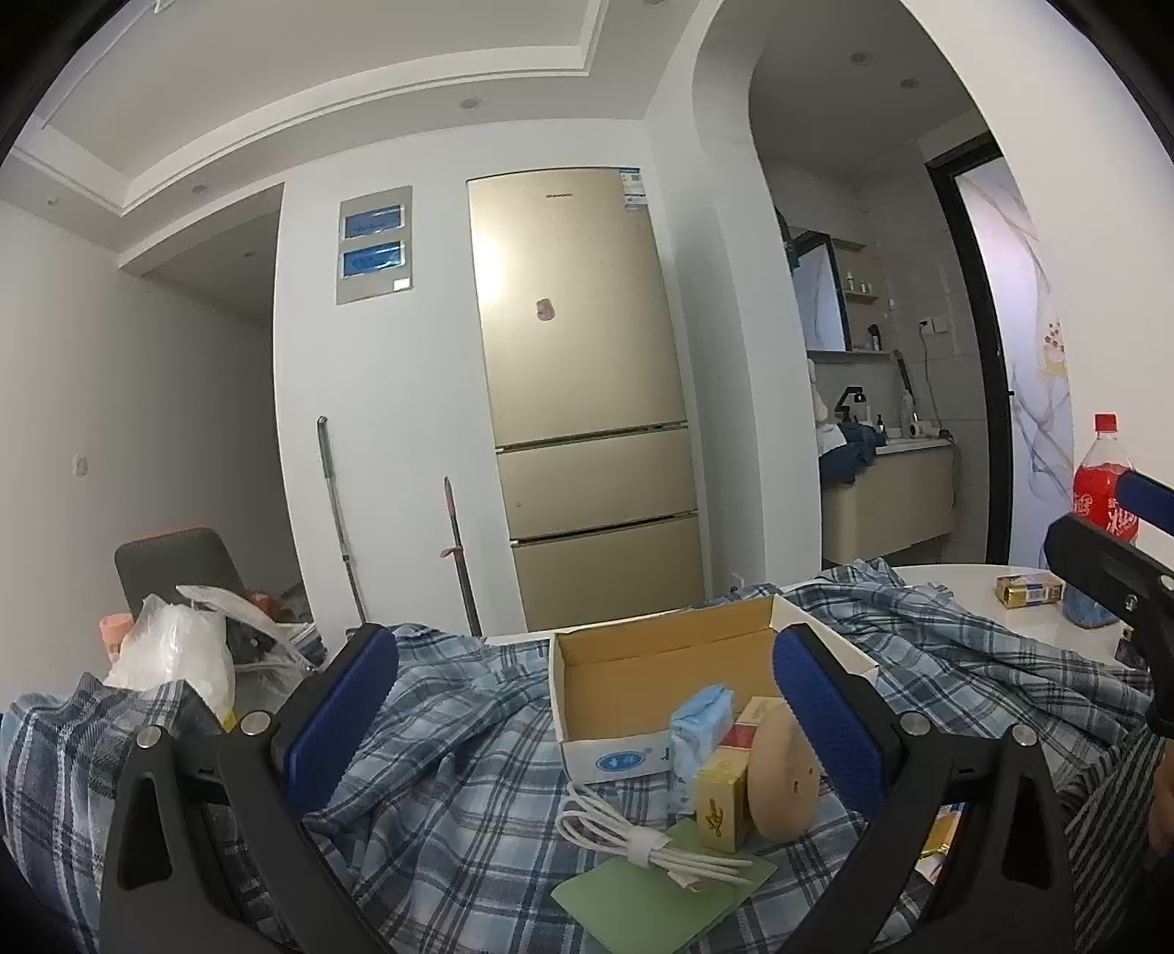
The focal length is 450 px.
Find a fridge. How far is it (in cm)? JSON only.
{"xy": [580, 352], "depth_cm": 115.1}
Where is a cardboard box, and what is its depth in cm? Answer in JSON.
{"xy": [617, 677], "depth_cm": 40.1}
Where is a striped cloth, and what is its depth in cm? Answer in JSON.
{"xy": [434, 829], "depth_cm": 20.1}
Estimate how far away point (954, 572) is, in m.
0.47
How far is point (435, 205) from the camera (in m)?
1.50
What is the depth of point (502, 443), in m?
1.15
